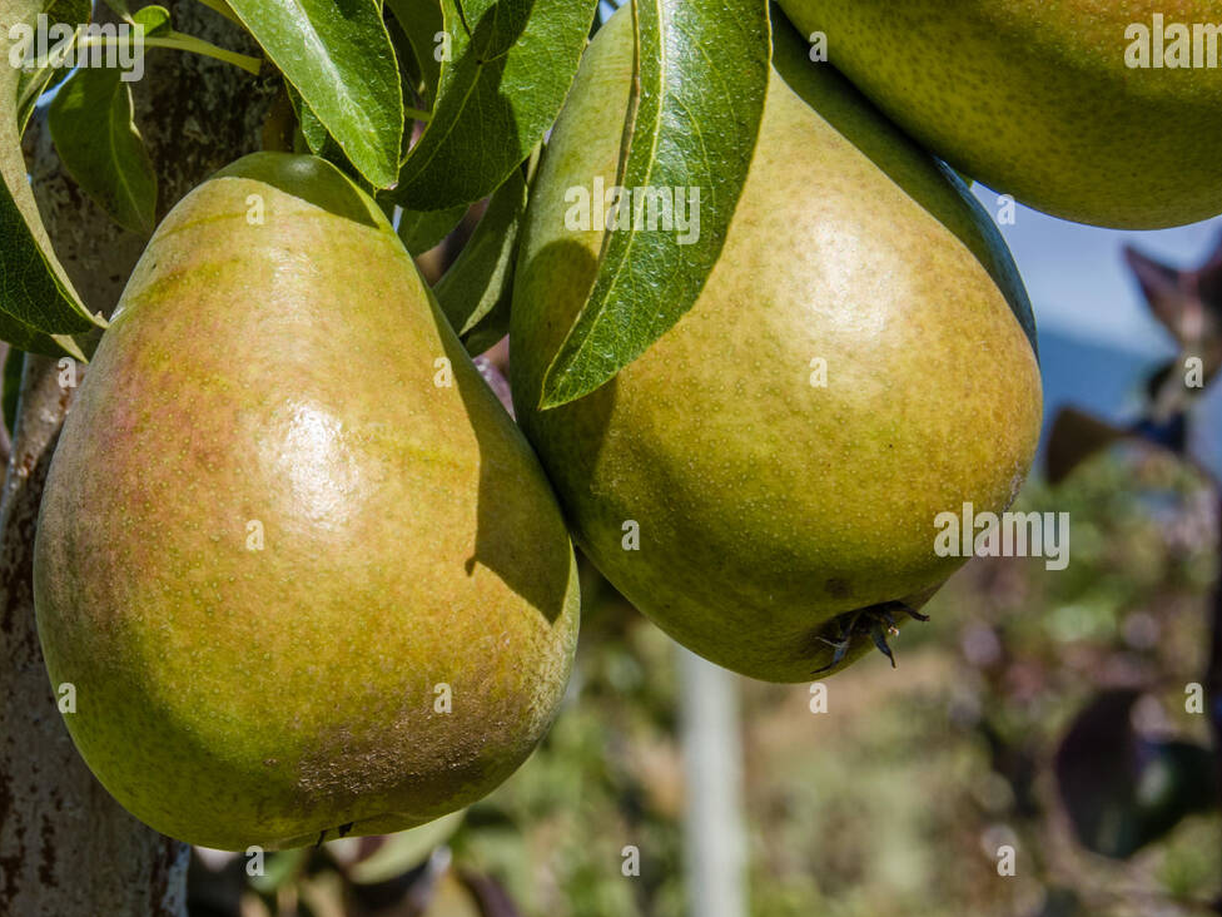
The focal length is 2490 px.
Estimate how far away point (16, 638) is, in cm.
40.0
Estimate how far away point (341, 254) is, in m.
0.350
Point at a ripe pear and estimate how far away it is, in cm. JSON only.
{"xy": [296, 531], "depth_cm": 32.5}
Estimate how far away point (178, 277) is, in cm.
34.7
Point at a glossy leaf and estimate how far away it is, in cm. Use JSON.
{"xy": [677, 77], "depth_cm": 32.7}
